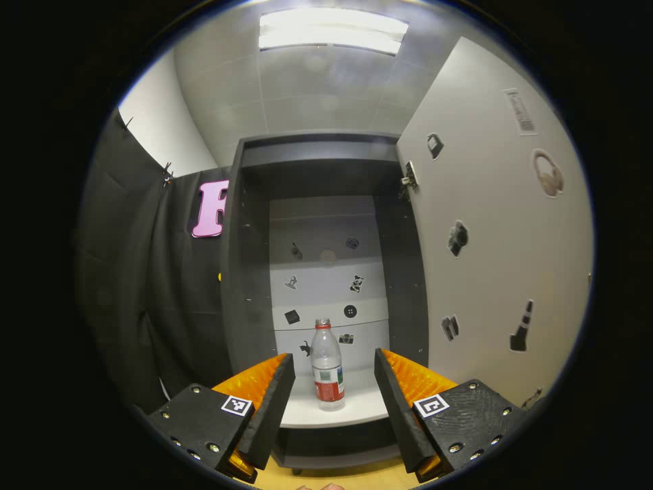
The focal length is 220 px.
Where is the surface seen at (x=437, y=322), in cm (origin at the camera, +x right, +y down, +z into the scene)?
(17.7, 14.0, 29.3)

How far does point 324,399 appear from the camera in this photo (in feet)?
1.047

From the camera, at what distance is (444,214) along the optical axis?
11.09 inches

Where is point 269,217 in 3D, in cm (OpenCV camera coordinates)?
(-17.9, -9.7, 65.2)

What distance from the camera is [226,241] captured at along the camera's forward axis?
0.346 m

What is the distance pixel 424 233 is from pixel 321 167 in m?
0.270

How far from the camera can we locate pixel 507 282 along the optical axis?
0.161 metres

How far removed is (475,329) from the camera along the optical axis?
201 millimetres

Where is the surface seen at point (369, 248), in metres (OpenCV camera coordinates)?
(0.128, 0.010, 0.640)

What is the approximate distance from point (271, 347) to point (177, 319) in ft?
1.774

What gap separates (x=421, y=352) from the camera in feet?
1.090

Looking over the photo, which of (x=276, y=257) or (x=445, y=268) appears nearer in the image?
(x=445, y=268)

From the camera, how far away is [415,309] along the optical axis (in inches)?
15.24

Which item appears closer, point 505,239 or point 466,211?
point 505,239

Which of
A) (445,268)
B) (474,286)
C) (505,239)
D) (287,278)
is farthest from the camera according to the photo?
(287,278)

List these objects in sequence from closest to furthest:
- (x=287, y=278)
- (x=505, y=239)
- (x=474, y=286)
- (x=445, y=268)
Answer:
(x=505, y=239), (x=474, y=286), (x=445, y=268), (x=287, y=278)

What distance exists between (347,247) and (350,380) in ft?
1.430

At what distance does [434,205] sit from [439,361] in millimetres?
288

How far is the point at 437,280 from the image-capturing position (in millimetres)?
305

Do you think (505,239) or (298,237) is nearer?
(505,239)

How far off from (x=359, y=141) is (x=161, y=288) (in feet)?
3.307

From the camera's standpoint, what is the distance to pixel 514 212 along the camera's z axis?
152 mm

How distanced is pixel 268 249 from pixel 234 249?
251 mm
